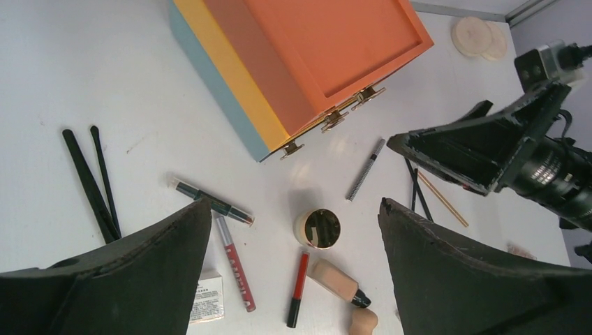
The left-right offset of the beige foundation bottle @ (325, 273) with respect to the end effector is 1.6 inches right.
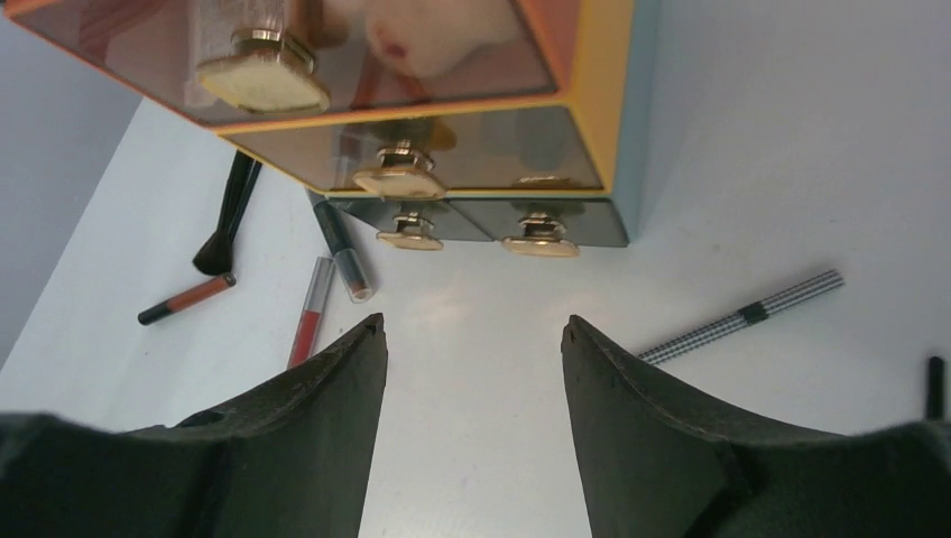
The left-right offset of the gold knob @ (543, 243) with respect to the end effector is 1.3 inches right.
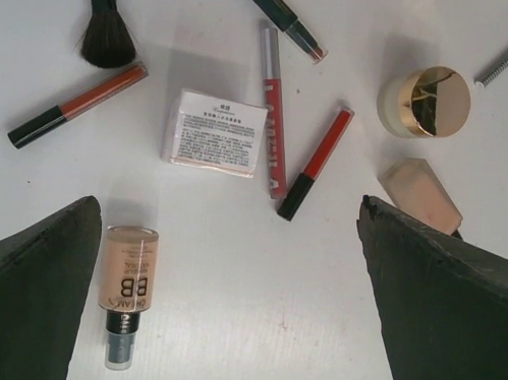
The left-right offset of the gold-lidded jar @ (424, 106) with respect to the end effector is 5.8 inches right.
